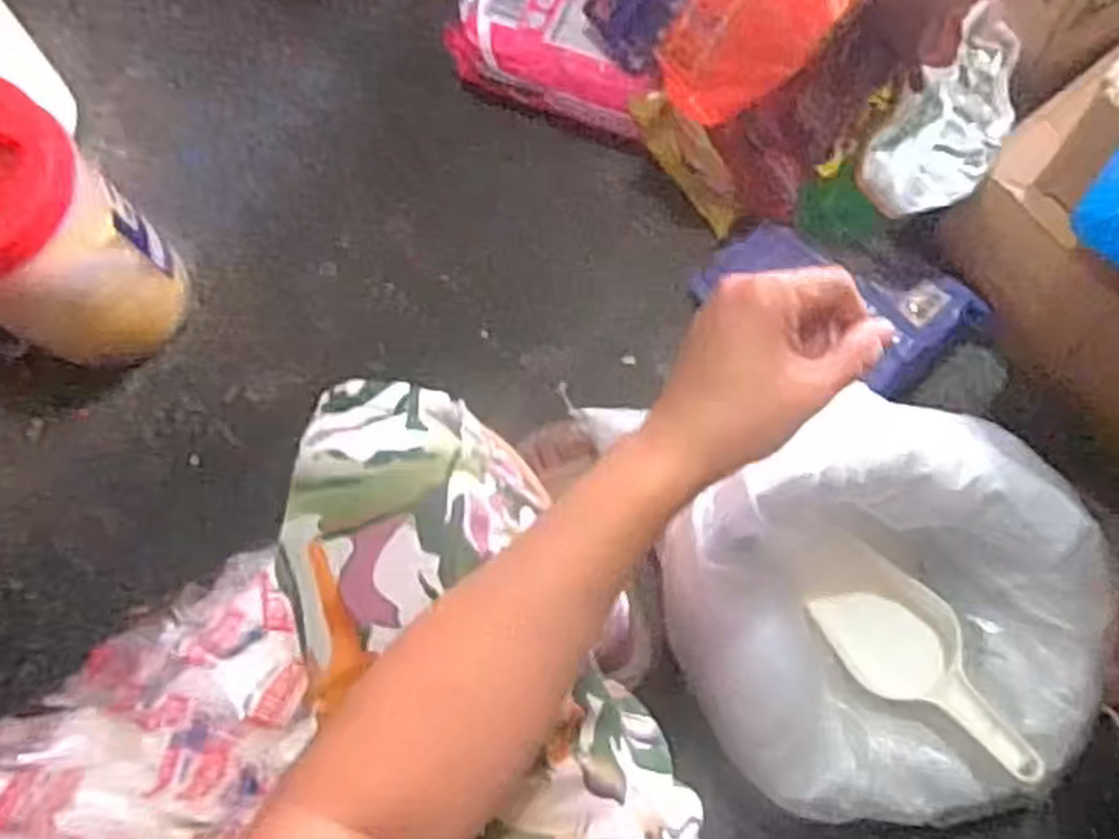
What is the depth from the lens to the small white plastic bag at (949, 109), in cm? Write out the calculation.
Edge pixels: (1017, 35), (882, 215)
True size across the view ≈ 18.1 cm
Size in pixels = √((1017 − 882)² + (215 − 35)²) = 225 px
Focal length ≈ 930 px
Depth = focal length × true size / size in pixels = 930 × 18.1 / 225 = 74.8 cm
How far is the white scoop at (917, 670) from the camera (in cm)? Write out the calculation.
Edge pixels: (807, 597), (1044, 775)
True size across the view ≈ 22.6 cm
Size in pixels = √((1044 − 807)² + (775 − 597)²) = 296 px
Depth = focal length × true size / size in pixels = 930 × 22.6 / 296 = 71.0 cm
